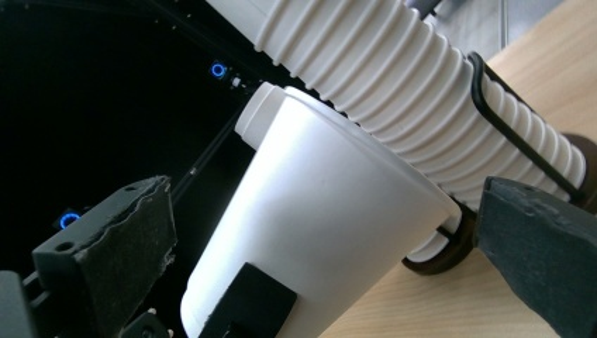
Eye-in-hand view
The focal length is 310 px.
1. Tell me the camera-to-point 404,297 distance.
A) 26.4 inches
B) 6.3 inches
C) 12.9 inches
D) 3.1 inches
C
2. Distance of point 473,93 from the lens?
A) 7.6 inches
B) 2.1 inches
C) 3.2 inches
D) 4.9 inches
A
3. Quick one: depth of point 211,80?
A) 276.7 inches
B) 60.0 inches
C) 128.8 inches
B
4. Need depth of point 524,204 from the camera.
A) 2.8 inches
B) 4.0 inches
A
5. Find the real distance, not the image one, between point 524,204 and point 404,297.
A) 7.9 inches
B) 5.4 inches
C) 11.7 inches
C
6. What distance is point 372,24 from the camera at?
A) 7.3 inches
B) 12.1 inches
A
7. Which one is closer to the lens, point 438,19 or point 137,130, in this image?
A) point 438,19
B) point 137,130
B
